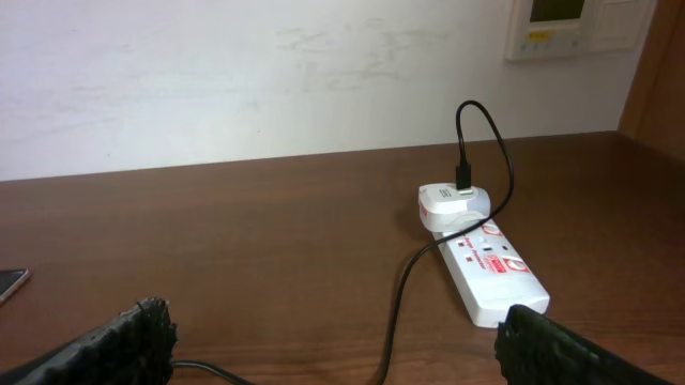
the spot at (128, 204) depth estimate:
51.0cm
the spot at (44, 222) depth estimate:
48.0cm
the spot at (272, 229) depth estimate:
43.1cm
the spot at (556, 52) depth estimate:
54.1cm
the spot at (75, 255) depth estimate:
41.1cm
